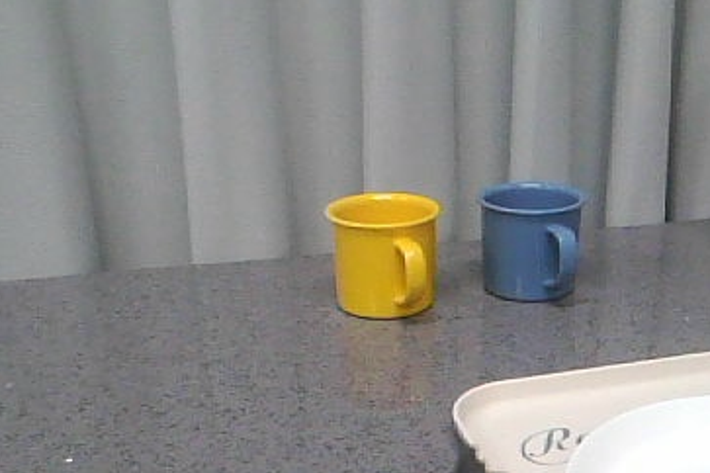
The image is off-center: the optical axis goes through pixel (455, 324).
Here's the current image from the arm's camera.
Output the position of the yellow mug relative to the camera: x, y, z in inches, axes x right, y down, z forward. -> (-1.8, -2.4, 24.2)
